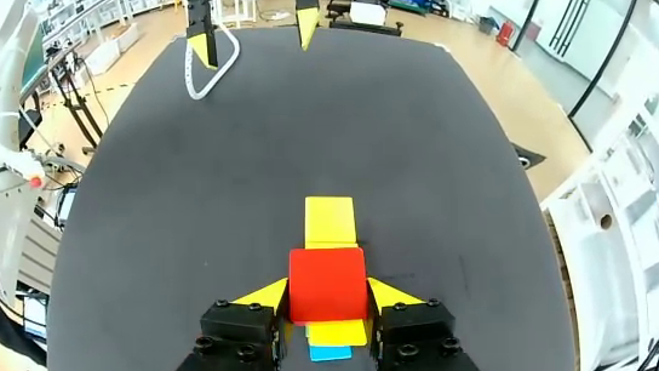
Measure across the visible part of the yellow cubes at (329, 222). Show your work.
True size ~ 3.1 cm
Edges: (304, 222), (355, 222)
Size in pixels = 355 - 304 = 51 px
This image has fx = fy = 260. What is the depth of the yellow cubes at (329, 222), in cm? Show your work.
Distance from the camera = focal length * true size / size in pixels = 260 * 3.1 / 51 = 15.8 cm
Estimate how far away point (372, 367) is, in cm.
17.9
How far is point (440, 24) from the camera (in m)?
2.892
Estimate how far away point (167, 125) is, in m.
0.296
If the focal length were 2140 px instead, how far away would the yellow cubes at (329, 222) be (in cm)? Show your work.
Distance from the camera = focal length * true size / size in pixels = 2140 * 3.1 / 51 = 130.1 cm
